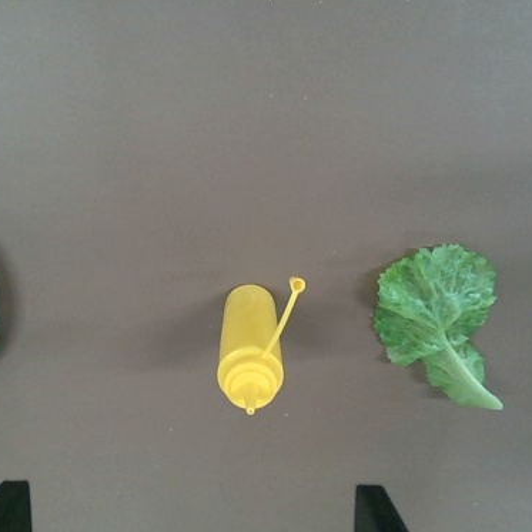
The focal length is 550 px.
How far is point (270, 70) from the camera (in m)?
0.452
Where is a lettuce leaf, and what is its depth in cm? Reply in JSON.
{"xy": [438, 297], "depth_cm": 49.7}
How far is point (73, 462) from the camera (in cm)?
59.2
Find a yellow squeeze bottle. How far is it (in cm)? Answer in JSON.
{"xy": [251, 372], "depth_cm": 38.1}
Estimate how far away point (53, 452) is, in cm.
58.8
